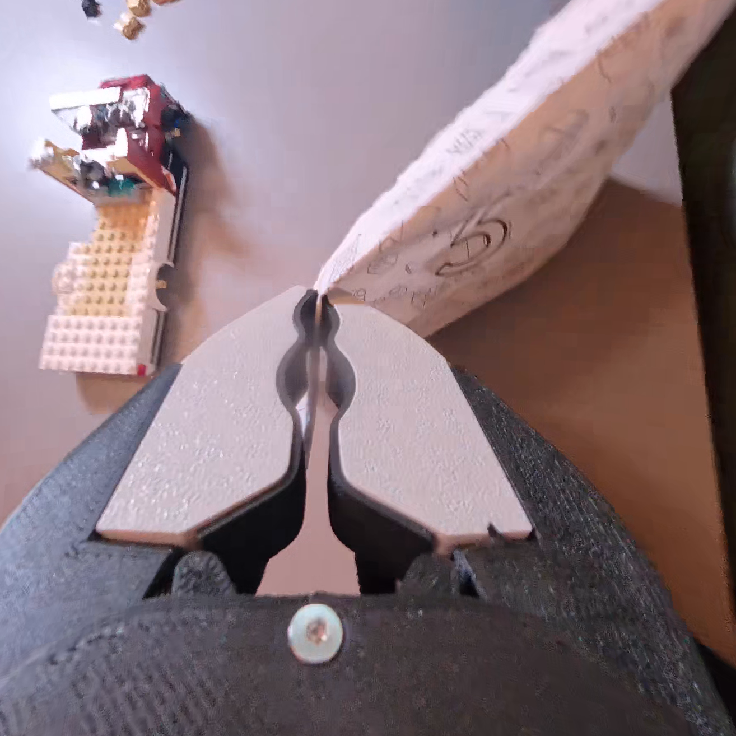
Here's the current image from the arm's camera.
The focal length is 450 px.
Is the spot at (406, 273) set back farther from the camera than the spot at (78, 336)? no
More than 5 inches between the camera and the spot at (534, 371)? yes
What's the camera depth reading for the spot at (180, 559)? Tell me briefly. The spot at (180, 559) appears at a camera distance of 2.4 inches.
How much distance separates the camera from the spot at (411, 10)? Tell me briefly. The spot at (411, 10) is at a depth of 10.3 inches.
What's the distance from my viewpoint to the spot at (722, 187)? Tell me briefly. In camera coordinates, the spot at (722, 187) has a depth of 8.8 inches.
distance camera the spot at (427, 363)
Tell me briefly. The spot at (427, 363) lies at roughly 3.9 inches from the camera.
